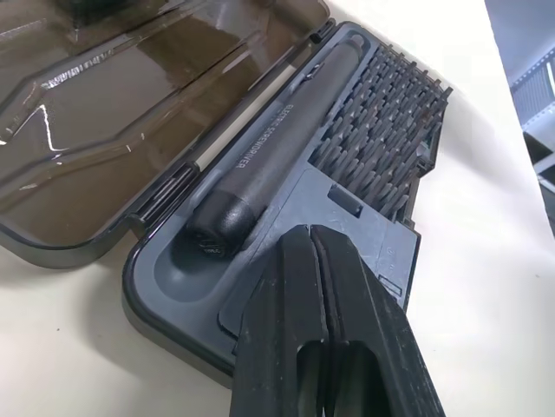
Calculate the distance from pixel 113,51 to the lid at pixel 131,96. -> Approximately 0.026m.
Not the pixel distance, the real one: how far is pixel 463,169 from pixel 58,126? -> Approximately 0.210m.
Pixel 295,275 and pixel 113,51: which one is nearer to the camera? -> Pixel 295,275.
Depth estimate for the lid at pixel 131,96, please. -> Approximately 0.127m.
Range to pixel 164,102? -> Approximately 0.131m.
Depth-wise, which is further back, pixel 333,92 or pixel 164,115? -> Pixel 333,92.
